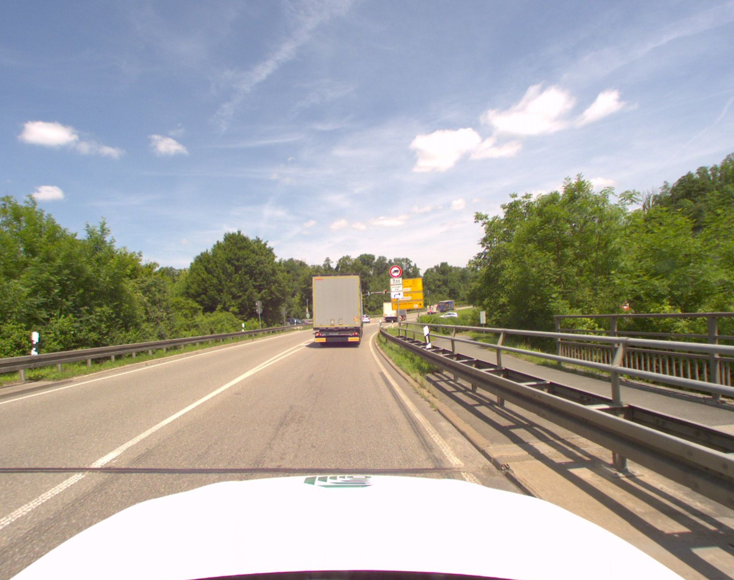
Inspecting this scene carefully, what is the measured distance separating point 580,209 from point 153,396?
1395 centimetres

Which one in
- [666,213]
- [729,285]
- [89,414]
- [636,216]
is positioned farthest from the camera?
[636,216]

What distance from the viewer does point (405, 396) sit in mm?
8146

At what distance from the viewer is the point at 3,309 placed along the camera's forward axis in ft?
39.6

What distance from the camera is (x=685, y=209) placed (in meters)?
10.8

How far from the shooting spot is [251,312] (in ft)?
149

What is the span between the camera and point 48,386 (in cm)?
902

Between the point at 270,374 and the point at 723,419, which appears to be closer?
the point at 723,419

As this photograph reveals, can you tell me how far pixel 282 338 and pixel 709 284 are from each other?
88.0ft

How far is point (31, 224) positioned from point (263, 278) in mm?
28995

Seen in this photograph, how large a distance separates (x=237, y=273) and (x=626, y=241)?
37.7 meters

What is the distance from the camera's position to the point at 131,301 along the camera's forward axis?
1837cm

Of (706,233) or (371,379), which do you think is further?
(706,233)

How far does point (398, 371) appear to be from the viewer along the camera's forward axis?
1170 cm

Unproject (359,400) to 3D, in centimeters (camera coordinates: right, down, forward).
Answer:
(-18, 205, 761)

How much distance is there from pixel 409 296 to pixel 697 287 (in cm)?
2918

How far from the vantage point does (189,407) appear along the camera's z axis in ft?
22.7

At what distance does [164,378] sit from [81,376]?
2.18 m

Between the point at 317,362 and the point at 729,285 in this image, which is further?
the point at 317,362

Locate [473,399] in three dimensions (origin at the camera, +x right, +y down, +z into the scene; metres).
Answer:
(1.78, 1.85, 7.10)

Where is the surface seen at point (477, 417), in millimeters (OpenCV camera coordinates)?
(1532, 1790, 5903)

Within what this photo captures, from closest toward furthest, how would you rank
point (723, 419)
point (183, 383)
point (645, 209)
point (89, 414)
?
1. point (723, 419)
2. point (89, 414)
3. point (183, 383)
4. point (645, 209)

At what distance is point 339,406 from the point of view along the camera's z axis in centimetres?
710
